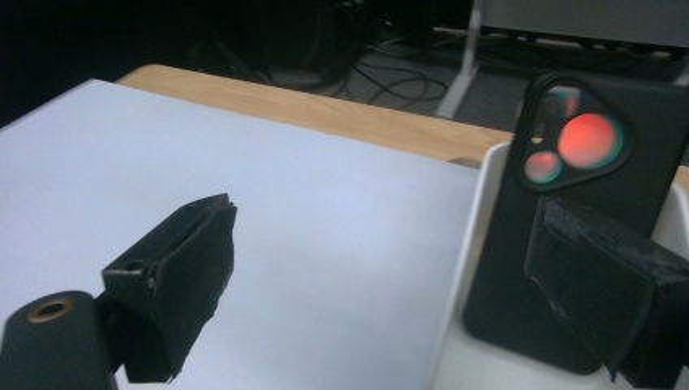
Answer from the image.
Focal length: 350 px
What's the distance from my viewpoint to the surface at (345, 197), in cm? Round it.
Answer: 32 centimeters
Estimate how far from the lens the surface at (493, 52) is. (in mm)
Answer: 1796 millimeters
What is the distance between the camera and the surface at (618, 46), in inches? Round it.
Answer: 65 inches
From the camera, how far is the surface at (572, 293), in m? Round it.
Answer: 0.08 meters
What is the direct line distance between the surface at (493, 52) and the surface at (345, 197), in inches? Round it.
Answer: 71 inches
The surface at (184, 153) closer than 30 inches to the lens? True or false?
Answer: True
